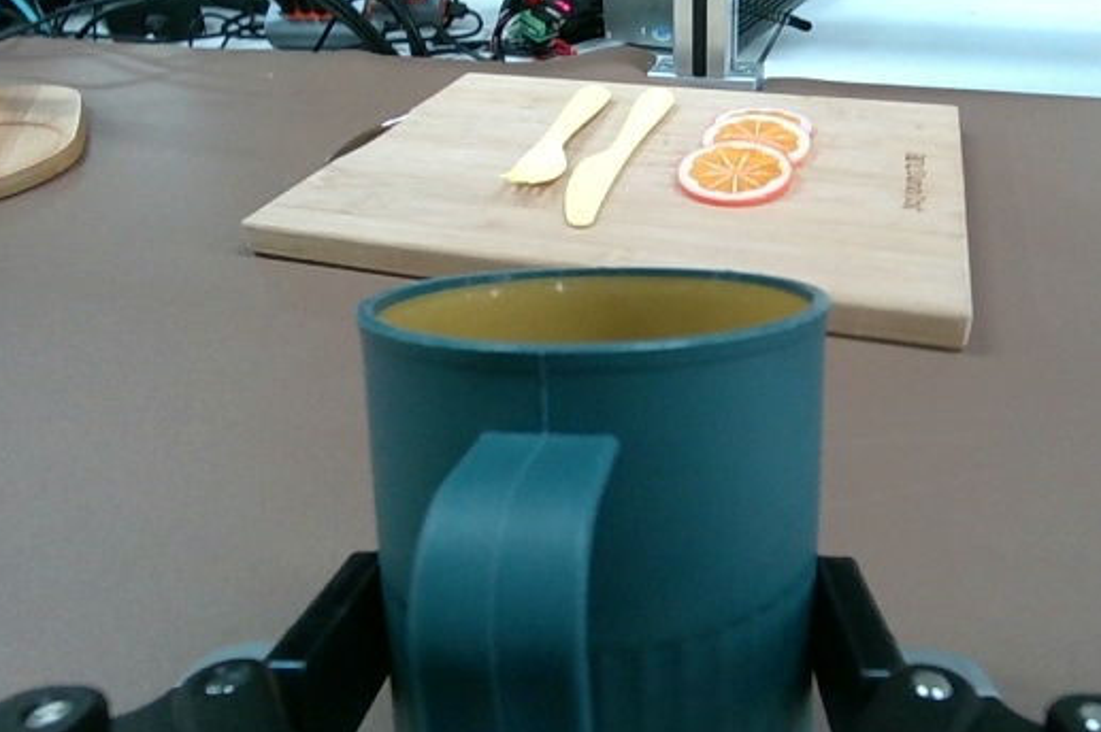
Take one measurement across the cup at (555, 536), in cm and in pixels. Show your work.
Physical size ≈ 6.6 cm
Edges: (380, 536), (816, 536)
Size in the image = 816 - 380 = 436 px
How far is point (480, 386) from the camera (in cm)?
10.4
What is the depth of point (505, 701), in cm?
9.4
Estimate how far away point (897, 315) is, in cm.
31.6
